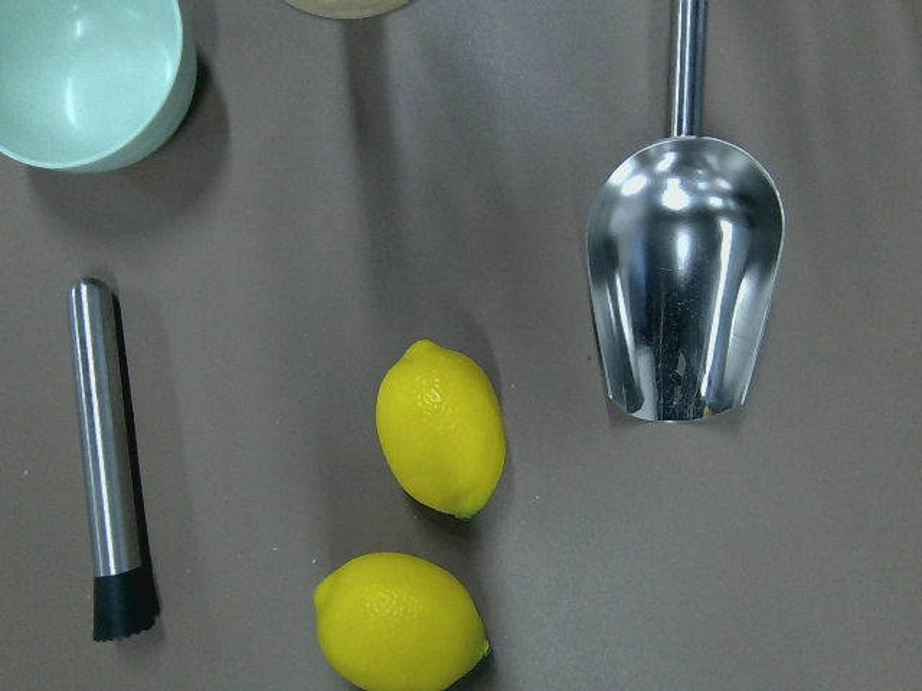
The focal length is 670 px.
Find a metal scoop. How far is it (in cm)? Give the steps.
Pixel: (686, 219)
Opposite edges: (591, 210), (781, 210)
Apparent size = 781 - 591 = 190 px
True size ≈ 9.3 cm
Depth = focal length × true size / apparent size = 670 × 9.3 / 190 = 32.8 cm
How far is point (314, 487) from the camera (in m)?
0.388
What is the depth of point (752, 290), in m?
0.340
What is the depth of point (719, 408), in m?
0.350
